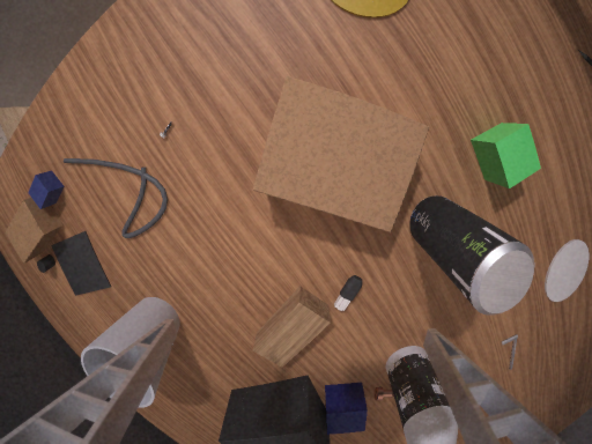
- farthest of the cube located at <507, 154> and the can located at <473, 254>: cube
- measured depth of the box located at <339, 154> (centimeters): 21
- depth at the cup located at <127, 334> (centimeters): 24
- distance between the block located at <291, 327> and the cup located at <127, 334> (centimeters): 16
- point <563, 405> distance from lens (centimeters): 40
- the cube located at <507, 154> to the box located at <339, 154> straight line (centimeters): 15
